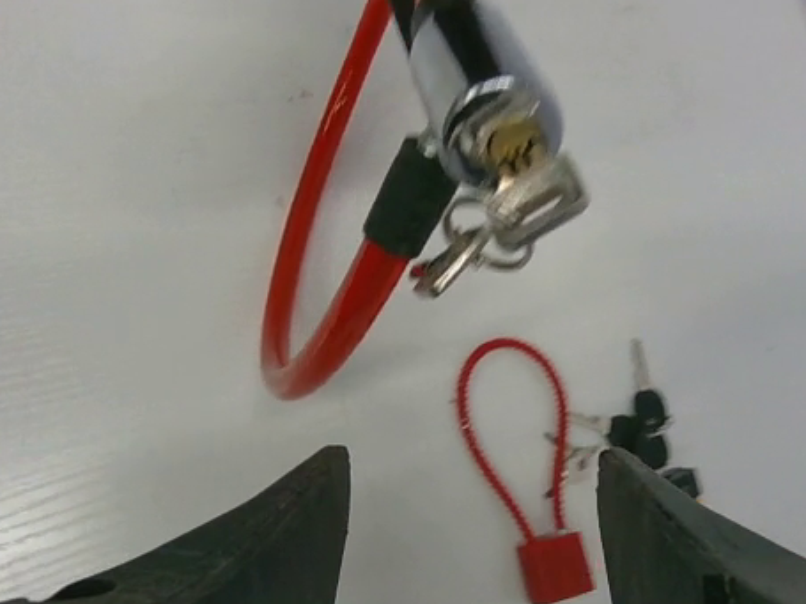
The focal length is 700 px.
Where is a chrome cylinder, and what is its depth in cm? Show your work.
Pixel: (479, 84)
Opposite edges: (424, 105), (533, 67)
Size in the image = √((533 − 424)² + (105 − 67)²) = 115 px
True size ≈ 2.3 cm
Distance = focal length × true size / size in the image = 700 × 2.3 / 115 = 14.0 cm
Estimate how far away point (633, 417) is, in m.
0.40
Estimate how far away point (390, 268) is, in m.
0.17
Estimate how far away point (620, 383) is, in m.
0.40
